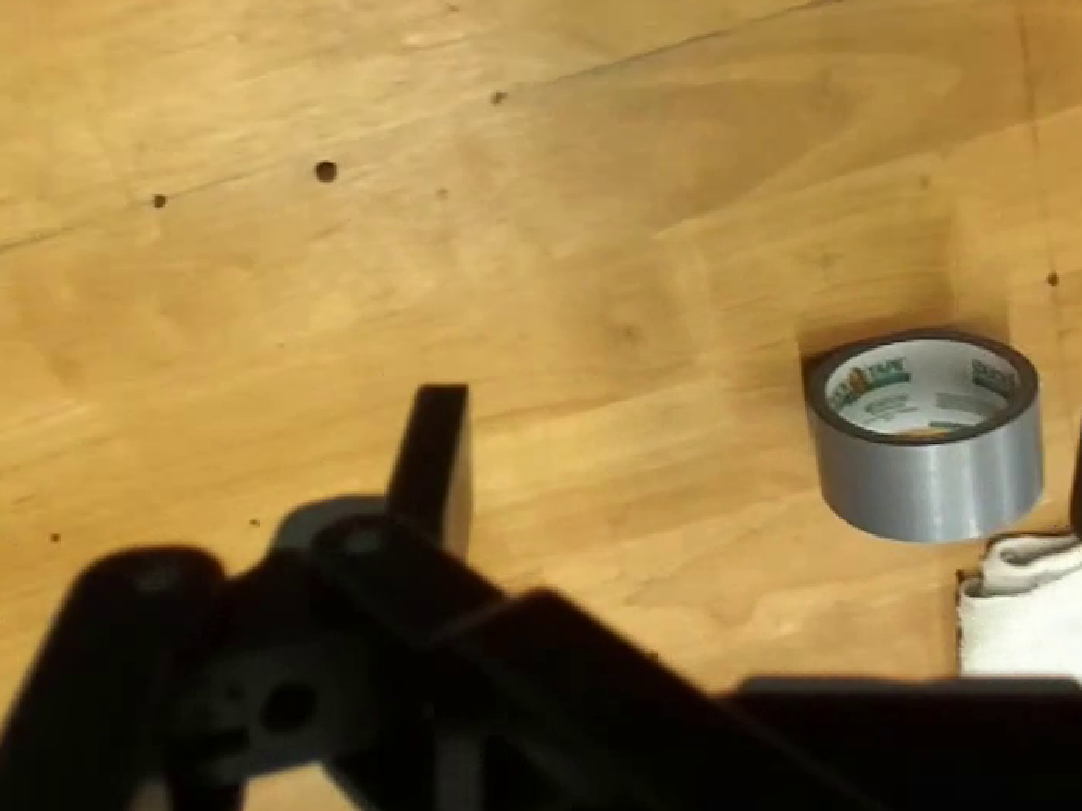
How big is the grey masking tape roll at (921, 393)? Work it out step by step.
True size ≈ 8.5 cm
Opposite edges: (816, 446), (1039, 426)
Size in the image = √((1039 − 816)² + (446 − 426)²) = 224 px
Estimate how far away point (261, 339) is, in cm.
50.1
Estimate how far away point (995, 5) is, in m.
0.461
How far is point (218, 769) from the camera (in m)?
0.111
